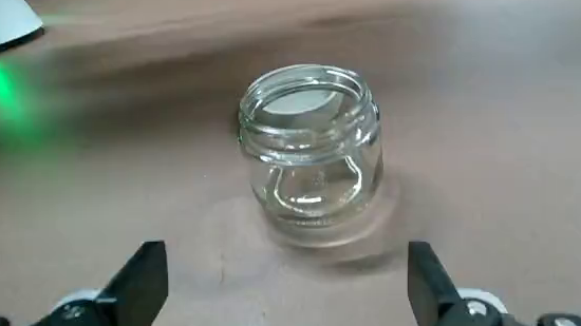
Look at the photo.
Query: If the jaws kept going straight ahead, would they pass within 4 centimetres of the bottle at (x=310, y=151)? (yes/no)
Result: Yes
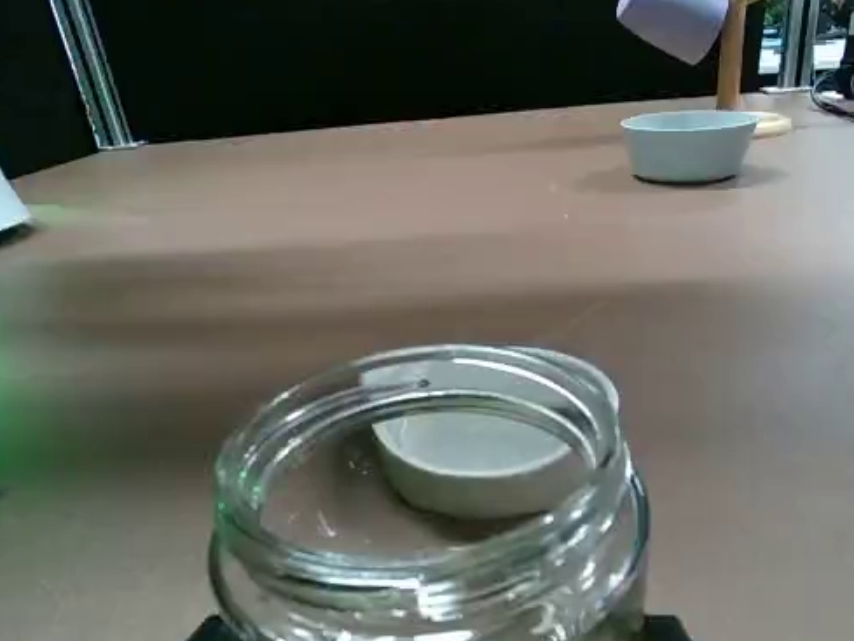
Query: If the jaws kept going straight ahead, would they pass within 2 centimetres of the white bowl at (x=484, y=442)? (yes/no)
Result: No
